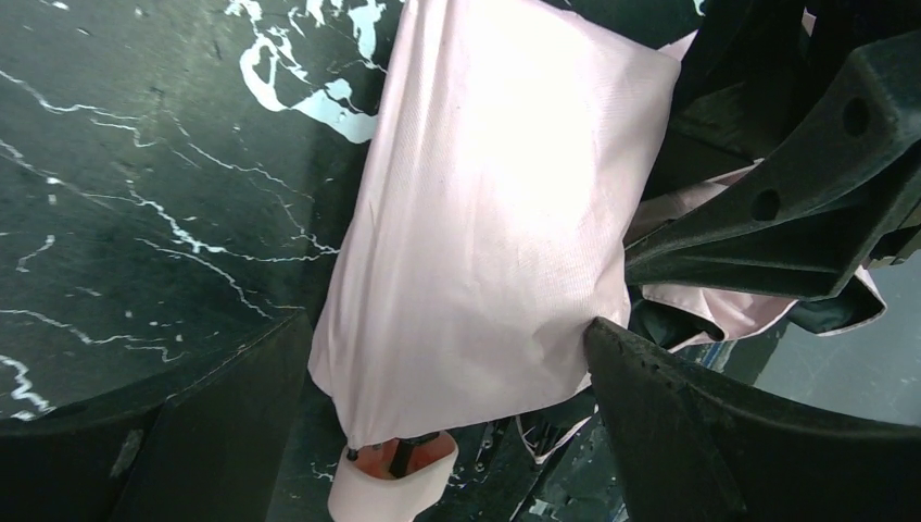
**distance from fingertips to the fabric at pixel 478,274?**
0.027 m

